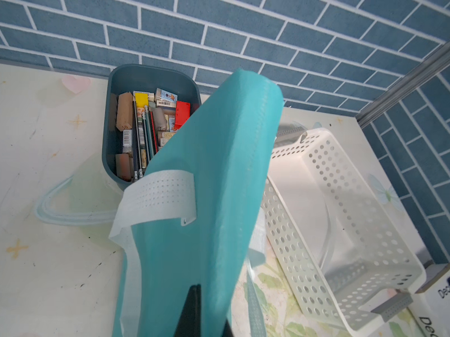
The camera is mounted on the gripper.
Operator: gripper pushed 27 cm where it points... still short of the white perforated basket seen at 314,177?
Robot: yes
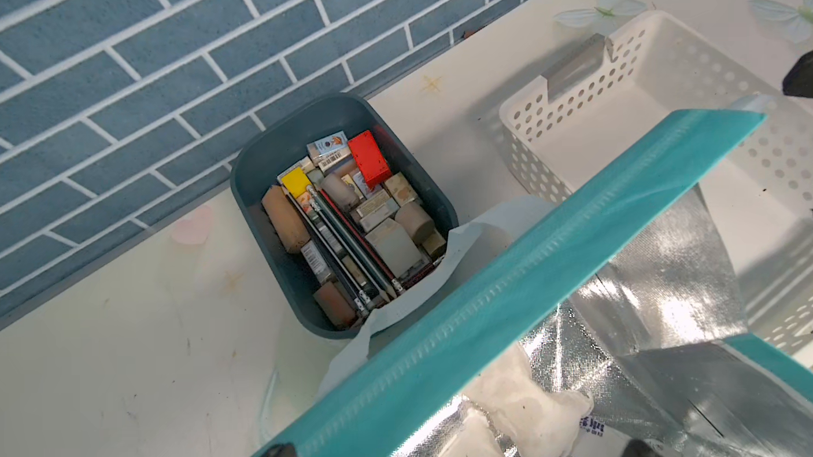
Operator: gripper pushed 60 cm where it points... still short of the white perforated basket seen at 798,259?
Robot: no
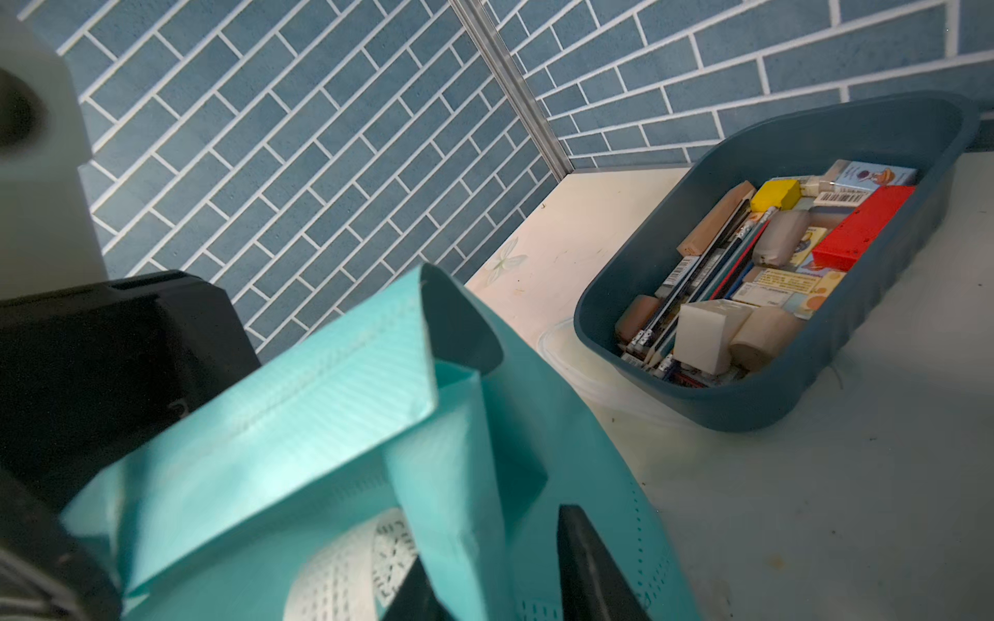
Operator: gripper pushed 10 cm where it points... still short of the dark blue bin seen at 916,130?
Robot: yes
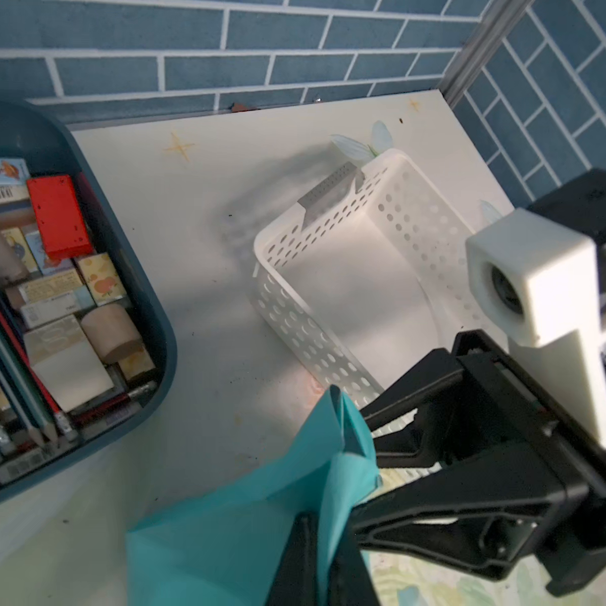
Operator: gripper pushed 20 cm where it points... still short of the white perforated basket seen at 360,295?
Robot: yes
